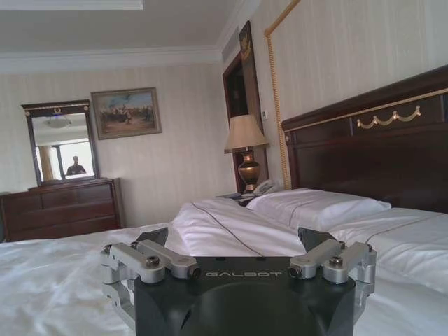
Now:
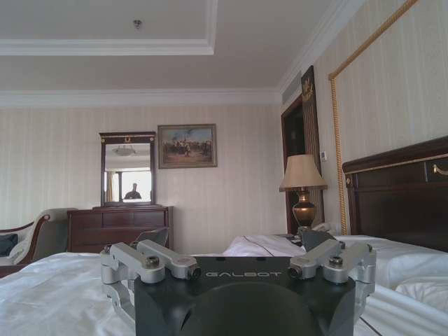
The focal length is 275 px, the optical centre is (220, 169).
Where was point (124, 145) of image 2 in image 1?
[55, 116]
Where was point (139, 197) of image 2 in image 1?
[83, 170]
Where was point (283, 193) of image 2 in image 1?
[228, 154]
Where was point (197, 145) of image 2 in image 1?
[138, 111]
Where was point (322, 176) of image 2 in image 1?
[264, 134]
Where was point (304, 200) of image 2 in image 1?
[248, 159]
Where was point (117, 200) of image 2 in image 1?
[57, 177]
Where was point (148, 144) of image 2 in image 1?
[83, 114]
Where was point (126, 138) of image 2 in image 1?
[55, 109]
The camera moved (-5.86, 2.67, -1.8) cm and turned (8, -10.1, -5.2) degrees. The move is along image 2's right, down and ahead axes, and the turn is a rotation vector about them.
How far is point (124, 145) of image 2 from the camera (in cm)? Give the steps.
Match in image 1: (55, 116)
Lens distortion: small
Without the rotation = (55, 116) rotated by (-8, 10.1, 5.2) degrees = (121, 147)
Shift in x = 121 - 124 = -3 px, too small to triangulate
Depth by eye ~ 370.2 cm
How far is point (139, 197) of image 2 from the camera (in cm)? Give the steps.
Match in image 1: (83, 170)
Lens distortion: small
Without the rotation = (83, 170) rotated by (-8, 10.1, 5.2) degrees = (137, 198)
Shift in x = 137 - 139 = -2 px, too small to triangulate
Depth by eye ~ 365.5 cm
